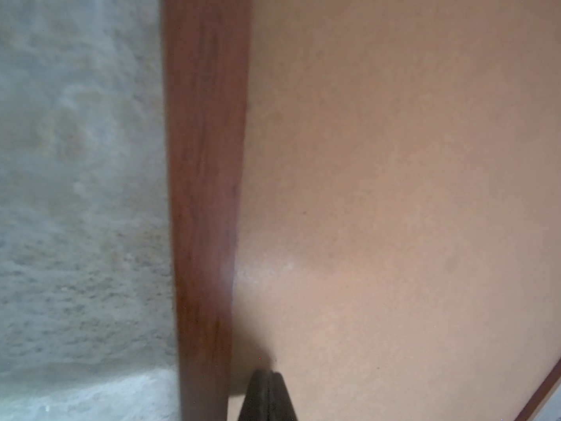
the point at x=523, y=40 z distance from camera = 81 millimetres
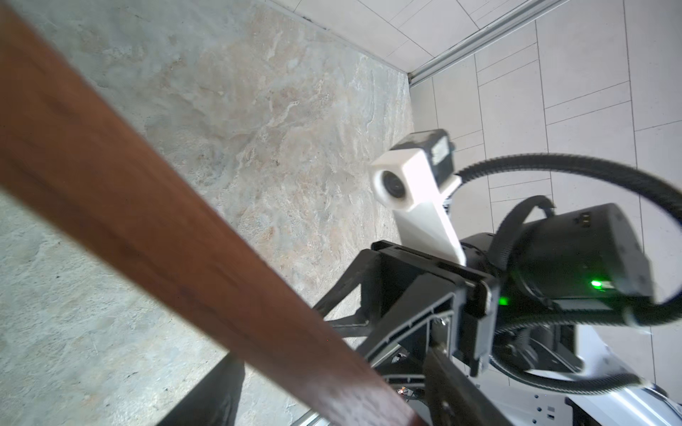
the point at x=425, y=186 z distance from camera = 135 millimetres
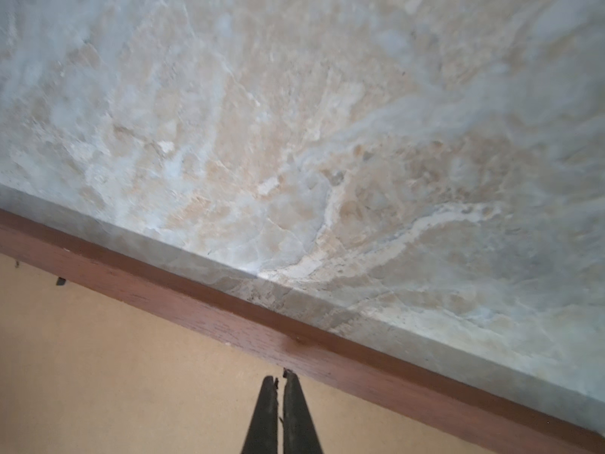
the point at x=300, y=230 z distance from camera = 115 millimetres
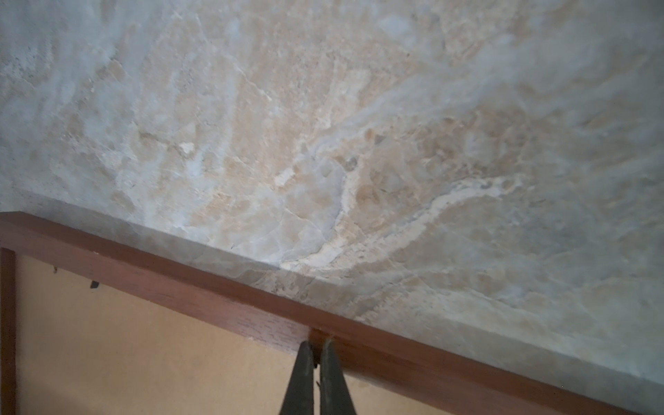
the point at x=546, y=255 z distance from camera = 89 millimetres
